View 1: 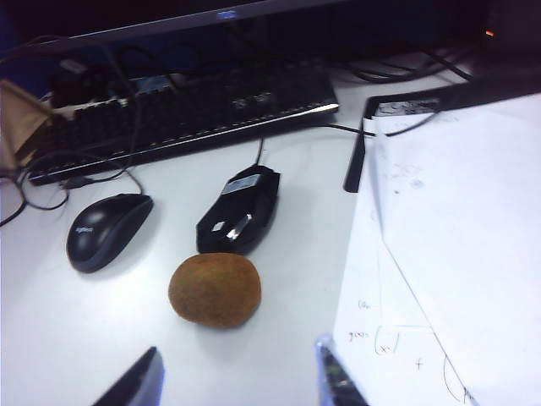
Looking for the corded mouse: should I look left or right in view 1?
Left

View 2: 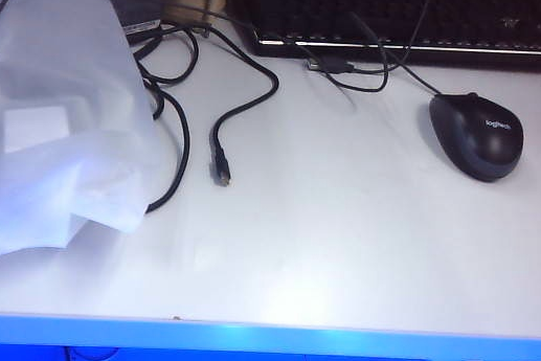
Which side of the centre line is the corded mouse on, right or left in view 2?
Right

